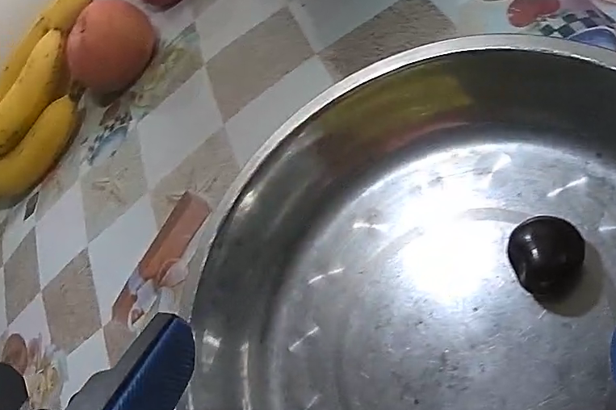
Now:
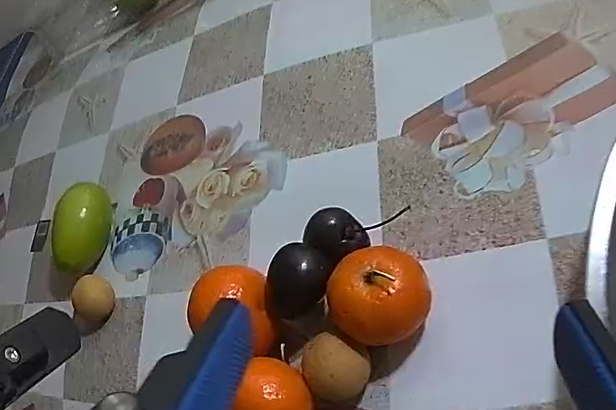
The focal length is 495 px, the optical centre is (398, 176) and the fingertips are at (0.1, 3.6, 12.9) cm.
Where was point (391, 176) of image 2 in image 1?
[113, 352]
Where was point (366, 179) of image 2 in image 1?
[102, 358]
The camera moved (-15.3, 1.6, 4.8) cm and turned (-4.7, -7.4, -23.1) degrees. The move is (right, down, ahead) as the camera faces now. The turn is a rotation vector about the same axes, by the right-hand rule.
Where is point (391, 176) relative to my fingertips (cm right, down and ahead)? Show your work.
Same point in image 1: (113, 352)
Lens distortion: too large to triangulate
Estimated depth ≈ 21.7 cm
Right of the camera = (x - centre x) × depth / focal length = (391 - 398) × 21.7 / 495 = -0.3 cm
Down from the camera = (y - centre y) × depth / focal length = (176 - 176) × 21.7 / 495 = 0.0 cm
From the fingertips = (right, down, depth) - fingertips = (-0.3, 0.0, 21.7) - (0.1, 3.6, 12.9) = (-0.4, -3.6, 8.8) cm
Between the fingers? no
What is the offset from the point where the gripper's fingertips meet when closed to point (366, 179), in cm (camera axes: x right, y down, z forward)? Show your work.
Same point in image 1: (102, 358)
Lens distortion: too large to triangulate
Estimated depth ≈ 22.0 cm
Right of the camera = (x - centre x) × depth / focal length = (366 - 398) × 22.0 / 495 = -1.4 cm
Down from the camera = (y - centre y) × depth / focal length = (179 - 176) × 22.0 / 495 = 0.1 cm
From the fingertips = (right, down, depth) - fingertips = (-1.4, 0.1, 22.0) - (0.1, 3.6, 12.9) = (-1.5, -3.5, 9.1) cm
Between the fingers? no
